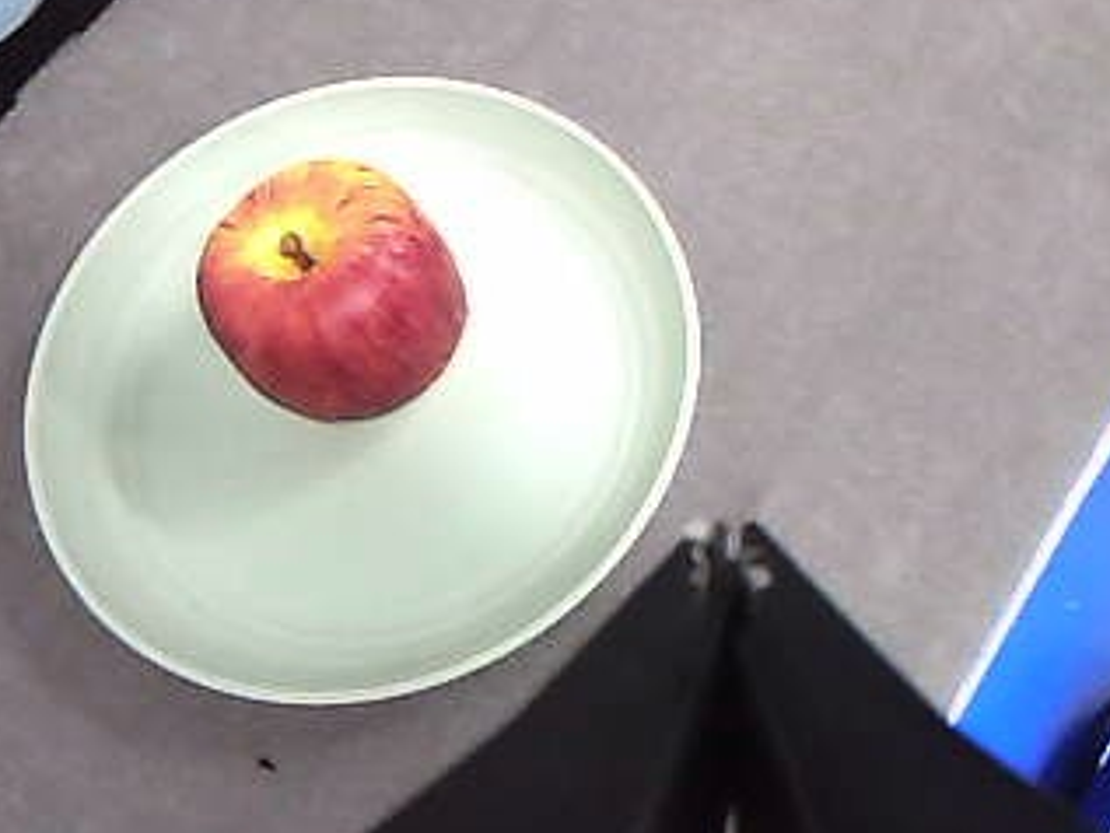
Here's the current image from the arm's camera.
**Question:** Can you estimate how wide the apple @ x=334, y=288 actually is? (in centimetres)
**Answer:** 7.7 centimetres

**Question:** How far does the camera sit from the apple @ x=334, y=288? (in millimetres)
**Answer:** 446 millimetres

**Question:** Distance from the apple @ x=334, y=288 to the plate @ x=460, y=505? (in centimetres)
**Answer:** 7.8 centimetres

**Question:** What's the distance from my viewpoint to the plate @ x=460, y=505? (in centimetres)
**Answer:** 47.6 centimetres

